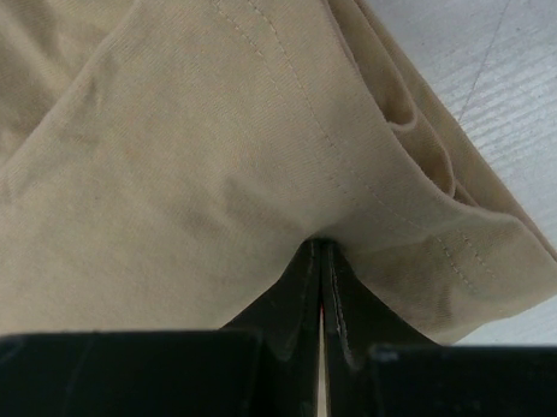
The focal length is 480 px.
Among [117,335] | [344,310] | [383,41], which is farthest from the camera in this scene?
[383,41]

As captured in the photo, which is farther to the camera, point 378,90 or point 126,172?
point 126,172

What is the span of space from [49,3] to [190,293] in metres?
0.093

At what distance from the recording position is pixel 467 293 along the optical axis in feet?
0.462

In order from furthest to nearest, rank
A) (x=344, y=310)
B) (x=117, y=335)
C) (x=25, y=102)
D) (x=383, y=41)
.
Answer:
1. (x=25, y=102)
2. (x=383, y=41)
3. (x=344, y=310)
4. (x=117, y=335)

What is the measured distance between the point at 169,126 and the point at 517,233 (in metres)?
0.105

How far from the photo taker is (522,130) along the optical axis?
0.125m

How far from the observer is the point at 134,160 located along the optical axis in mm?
143

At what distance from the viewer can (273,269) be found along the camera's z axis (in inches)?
5.92

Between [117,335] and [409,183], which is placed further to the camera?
[409,183]

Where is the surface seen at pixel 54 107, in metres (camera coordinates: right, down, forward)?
(-0.063, -0.029, 0.139)

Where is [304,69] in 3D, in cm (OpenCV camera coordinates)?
(0.7, -3.6, 12.2)

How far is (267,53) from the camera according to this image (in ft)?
0.404

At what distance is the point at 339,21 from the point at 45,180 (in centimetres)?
9.9

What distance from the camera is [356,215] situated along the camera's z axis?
0.439 feet

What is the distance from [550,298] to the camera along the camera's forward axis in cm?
14.5

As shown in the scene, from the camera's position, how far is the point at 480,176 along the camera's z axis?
0.128 m

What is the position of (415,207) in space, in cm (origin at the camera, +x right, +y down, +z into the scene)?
(3.8, 0.0, 12.8)

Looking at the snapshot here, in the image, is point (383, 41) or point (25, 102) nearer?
point (383, 41)

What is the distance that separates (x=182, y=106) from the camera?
134 mm

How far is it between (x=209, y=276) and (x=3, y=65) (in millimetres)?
84

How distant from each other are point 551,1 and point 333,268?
0.283 feet

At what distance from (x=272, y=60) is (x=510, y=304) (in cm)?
10.3
